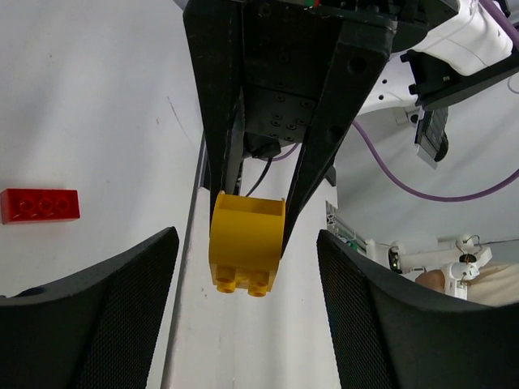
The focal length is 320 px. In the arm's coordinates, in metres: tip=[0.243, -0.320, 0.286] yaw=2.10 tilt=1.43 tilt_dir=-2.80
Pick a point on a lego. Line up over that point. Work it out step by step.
Lego: pixel (24, 206)
Spot straight below the gripper: (245, 234)
Offset right in the picture ≈ -0.029 m
Offset up in the picture ≈ 0.071 m
Picture right, in the arm's axes = (cos(yaw), sin(yaw)) = (cos(2.10), sin(2.10)) = (-0.505, 0.863)
Picture up, in the arm's axes = (-sin(yaw), cos(yaw)) = (-0.863, -0.505)
Move = offset right × picture right + offset up × picture up = -0.029 × (-0.505, 0.863) + 0.071 × (-0.863, -0.505) = (-0.047, -0.061) m
Target = tip + move = (0.243, -0.320) + (-0.047, -0.061) = (0.196, -0.381) m
Distance to move = √((-0.047)² + (-0.061)²) = 0.077 m
Lined up before moving (within 0.02 m)? 0.077 ≥ 0.02, so no
